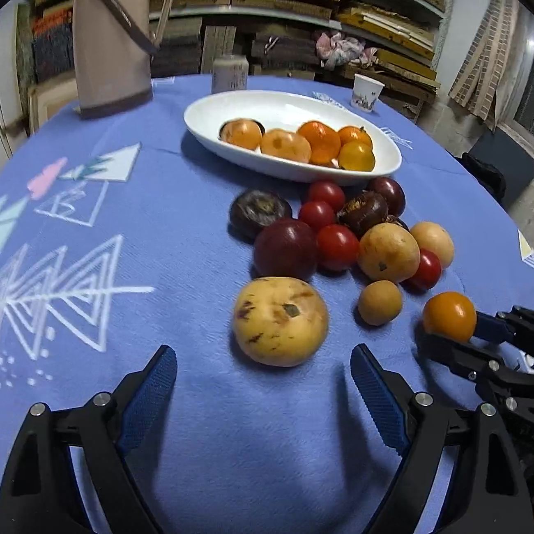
- Can you tell me if the yellow fruit located at (x=279, y=314) is right or left of the paper cup in this shot?
= left
- Hey, in this wrist-cam shot, is the orange fruit located at (x=448, y=314) down or up from the white plate located at (x=273, y=108)?
= down
- Is the yellow fruit located at (x=279, y=314) less broad than 2 cm?
= no
- To place the white plate located at (x=273, y=108) at the yellow fruit located at (x=279, y=314), would a person move it down or up in the picture?
= down
- Does sliding the orange fruit located at (x=448, y=314) across to the white plate located at (x=273, y=108) bring it closer to the camera or take it farther from the camera?
= farther
